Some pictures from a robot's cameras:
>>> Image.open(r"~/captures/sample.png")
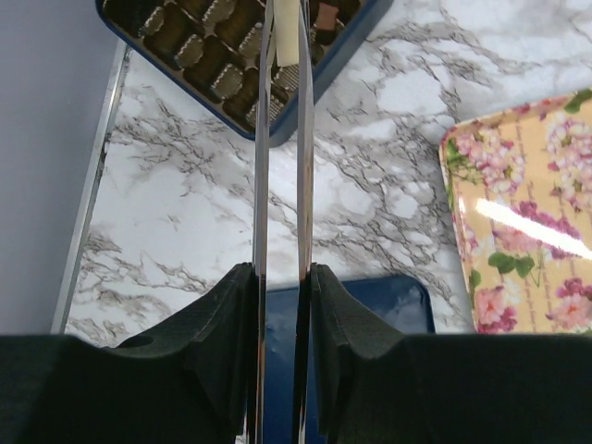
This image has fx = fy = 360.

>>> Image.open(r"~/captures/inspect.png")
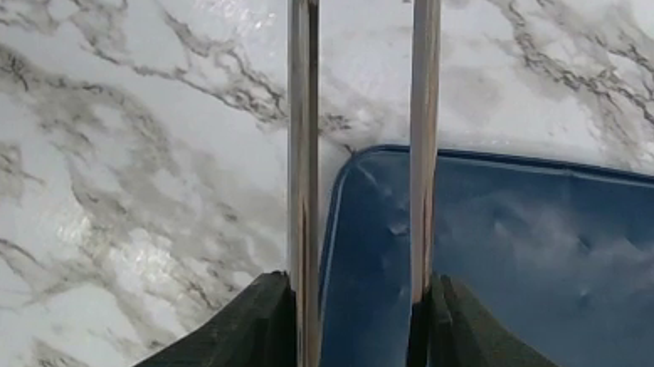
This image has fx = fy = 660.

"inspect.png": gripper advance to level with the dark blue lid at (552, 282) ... 82 millimeters.
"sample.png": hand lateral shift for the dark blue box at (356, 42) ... Right: 54 millimeters.
